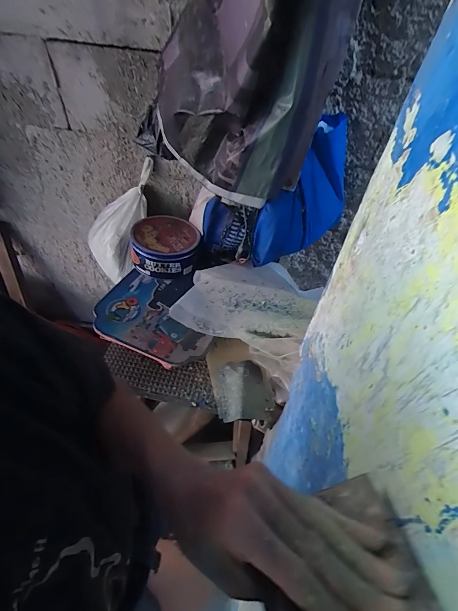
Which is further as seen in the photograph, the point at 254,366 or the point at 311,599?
the point at 254,366

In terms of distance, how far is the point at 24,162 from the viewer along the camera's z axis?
1.032 metres

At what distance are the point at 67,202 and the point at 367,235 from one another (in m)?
1.094

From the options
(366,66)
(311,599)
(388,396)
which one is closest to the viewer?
(311,599)

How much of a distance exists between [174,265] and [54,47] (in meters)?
0.586

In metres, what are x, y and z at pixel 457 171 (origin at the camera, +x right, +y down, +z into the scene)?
(0.140, -0.083, 0.204)

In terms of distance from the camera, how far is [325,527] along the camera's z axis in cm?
19.7

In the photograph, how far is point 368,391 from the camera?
10.98 inches

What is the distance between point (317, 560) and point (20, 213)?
135.7 centimetres

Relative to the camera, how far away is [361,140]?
827 mm

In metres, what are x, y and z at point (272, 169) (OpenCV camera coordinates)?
(0.089, -0.280, 0.681)

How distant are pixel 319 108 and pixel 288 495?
0.672 meters

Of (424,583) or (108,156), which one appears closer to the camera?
(424,583)

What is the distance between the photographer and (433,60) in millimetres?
251

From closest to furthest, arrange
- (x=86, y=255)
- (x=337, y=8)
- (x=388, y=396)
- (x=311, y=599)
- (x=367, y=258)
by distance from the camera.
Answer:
1. (x=311, y=599)
2. (x=388, y=396)
3. (x=367, y=258)
4. (x=337, y=8)
5. (x=86, y=255)

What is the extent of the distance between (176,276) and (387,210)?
69.1cm

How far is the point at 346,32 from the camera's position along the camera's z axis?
0.577m

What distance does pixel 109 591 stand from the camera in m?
0.341

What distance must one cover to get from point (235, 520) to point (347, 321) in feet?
0.776

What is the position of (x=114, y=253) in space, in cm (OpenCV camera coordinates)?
(-35.0, -16.0, 101.9)

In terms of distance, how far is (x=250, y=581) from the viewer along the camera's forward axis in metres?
0.201

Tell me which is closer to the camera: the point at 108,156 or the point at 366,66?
the point at 366,66

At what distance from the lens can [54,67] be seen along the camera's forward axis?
827 millimetres
